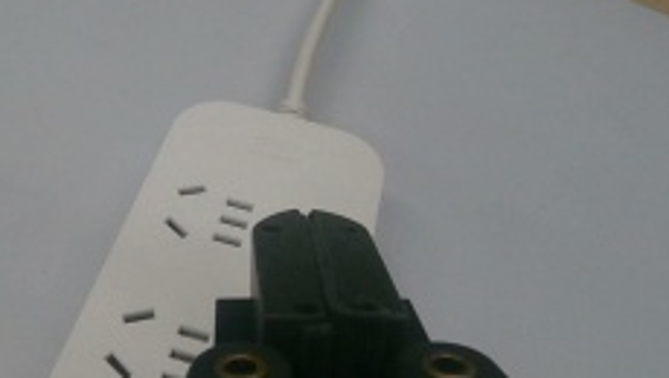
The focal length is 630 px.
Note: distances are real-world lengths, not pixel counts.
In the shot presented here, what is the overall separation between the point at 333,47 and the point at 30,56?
0.126 metres

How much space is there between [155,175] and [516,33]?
0.660ft

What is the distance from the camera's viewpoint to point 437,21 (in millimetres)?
306

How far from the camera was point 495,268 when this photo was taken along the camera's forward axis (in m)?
0.222

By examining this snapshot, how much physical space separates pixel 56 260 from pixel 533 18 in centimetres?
24.6

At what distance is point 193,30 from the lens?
10.61 inches

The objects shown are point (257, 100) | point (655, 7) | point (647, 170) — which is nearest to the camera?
point (257, 100)

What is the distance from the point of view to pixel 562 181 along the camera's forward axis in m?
0.256

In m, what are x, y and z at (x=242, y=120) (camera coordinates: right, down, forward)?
(-0.029, -0.021, 0.197)

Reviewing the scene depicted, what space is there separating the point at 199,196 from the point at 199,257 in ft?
0.068

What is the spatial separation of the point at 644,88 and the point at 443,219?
132mm

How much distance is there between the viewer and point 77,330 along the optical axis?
142 mm

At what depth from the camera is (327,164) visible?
7.58 inches

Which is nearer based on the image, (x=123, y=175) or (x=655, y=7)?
(x=123, y=175)

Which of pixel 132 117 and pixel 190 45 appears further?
pixel 190 45

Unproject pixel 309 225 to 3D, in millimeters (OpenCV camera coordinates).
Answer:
(-5, 6, 108)

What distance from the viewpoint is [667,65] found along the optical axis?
31.7 cm

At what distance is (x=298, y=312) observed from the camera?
0.256ft

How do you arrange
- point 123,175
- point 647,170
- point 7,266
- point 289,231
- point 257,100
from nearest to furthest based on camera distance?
1. point 289,231
2. point 7,266
3. point 123,175
4. point 257,100
5. point 647,170

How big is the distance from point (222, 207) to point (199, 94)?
86 mm

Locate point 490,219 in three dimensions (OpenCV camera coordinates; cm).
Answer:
(5.4, 1.1, 23.6)

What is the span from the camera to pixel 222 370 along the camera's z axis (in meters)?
0.070

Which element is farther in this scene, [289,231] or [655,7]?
[655,7]
